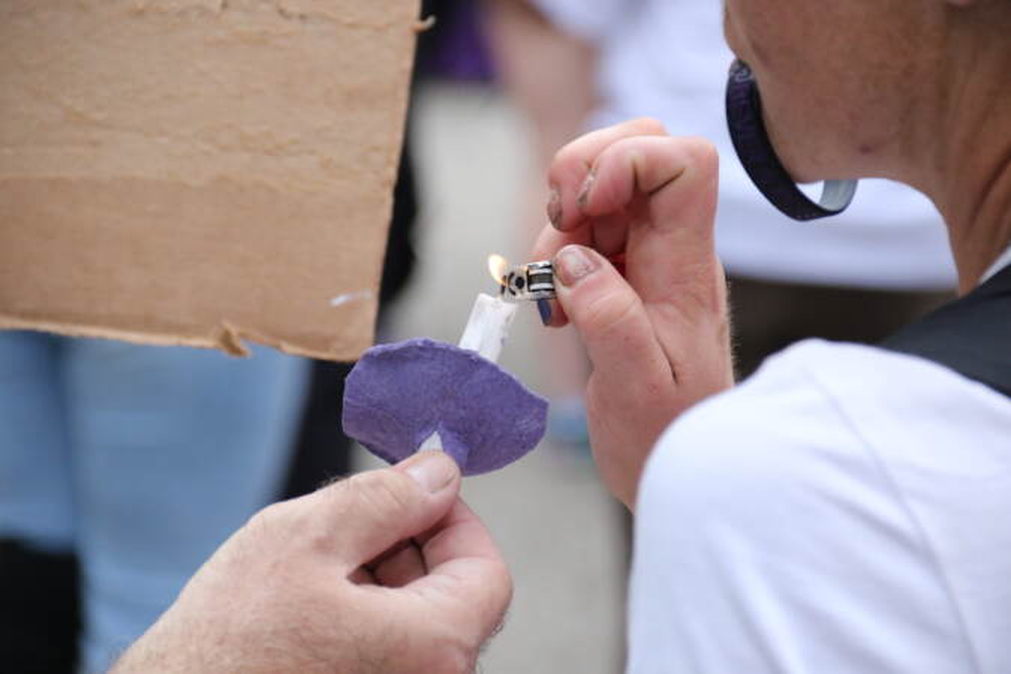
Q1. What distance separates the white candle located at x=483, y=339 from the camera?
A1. 679 mm

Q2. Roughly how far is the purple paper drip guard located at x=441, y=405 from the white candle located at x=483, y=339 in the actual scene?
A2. 30 mm

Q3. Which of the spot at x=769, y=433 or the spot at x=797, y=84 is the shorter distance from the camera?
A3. The spot at x=769, y=433

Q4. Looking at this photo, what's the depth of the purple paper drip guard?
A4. 671 mm

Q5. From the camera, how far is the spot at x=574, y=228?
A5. 768 mm

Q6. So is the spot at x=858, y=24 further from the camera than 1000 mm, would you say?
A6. Nope

